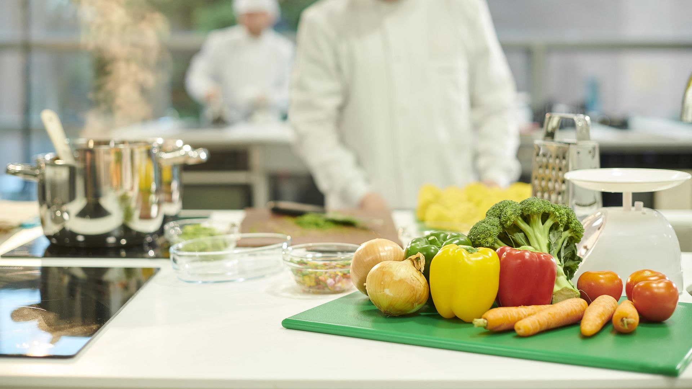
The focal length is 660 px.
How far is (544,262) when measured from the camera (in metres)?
0.89

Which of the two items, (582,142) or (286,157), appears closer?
(582,142)

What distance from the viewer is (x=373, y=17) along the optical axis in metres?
2.36

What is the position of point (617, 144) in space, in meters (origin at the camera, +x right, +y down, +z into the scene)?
(1.33, -0.25, 3.26)

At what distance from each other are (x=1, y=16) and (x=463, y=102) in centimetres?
390

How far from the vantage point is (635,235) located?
104 centimetres

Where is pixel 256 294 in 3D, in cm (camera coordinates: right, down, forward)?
(-15, 16, 108)

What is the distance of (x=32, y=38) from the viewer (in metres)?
4.72

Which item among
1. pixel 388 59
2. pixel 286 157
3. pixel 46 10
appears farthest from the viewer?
pixel 46 10

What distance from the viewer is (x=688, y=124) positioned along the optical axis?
3.67 meters

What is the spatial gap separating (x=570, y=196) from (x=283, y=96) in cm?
387

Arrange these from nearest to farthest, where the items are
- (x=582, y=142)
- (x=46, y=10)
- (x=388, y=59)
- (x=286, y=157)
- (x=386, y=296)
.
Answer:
(x=386, y=296), (x=582, y=142), (x=388, y=59), (x=286, y=157), (x=46, y=10)

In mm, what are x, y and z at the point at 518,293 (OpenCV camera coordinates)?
(231, 133, 890)

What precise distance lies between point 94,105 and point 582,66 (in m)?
3.66

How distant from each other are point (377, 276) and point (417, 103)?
1.54 metres

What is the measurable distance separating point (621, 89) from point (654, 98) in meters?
0.28

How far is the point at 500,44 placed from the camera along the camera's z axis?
4.28 metres

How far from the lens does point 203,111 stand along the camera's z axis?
16.8ft

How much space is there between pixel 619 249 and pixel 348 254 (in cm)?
43

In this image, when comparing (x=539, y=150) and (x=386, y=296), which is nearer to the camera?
(x=386, y=296)

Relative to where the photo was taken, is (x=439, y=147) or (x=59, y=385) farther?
(x=439, y=147)

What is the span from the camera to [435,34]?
237cm

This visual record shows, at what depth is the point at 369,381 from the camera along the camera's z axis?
0.73 m
